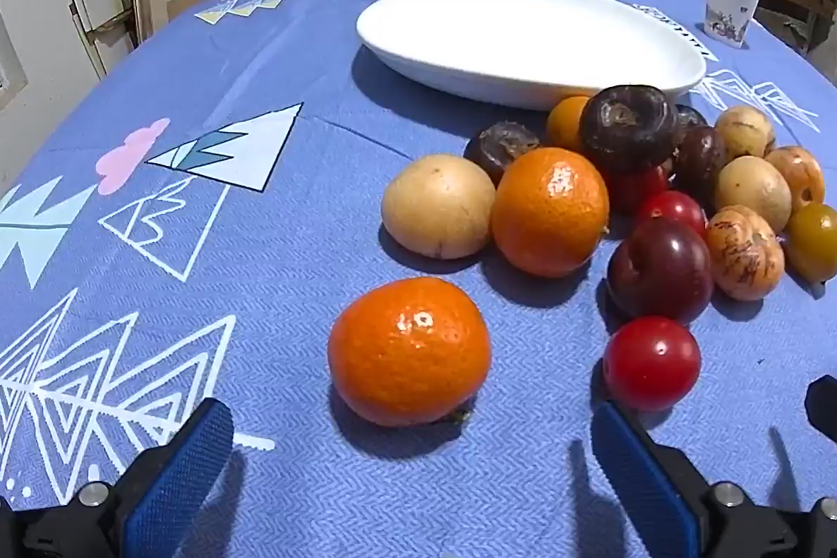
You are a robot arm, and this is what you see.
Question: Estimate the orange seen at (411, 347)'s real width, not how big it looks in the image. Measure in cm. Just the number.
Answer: 4.3

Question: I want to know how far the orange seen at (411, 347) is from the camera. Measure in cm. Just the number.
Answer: 10.5

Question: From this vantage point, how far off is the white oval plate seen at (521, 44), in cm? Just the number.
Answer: 29.8

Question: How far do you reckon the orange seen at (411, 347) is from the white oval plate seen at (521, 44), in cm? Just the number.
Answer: 29.5

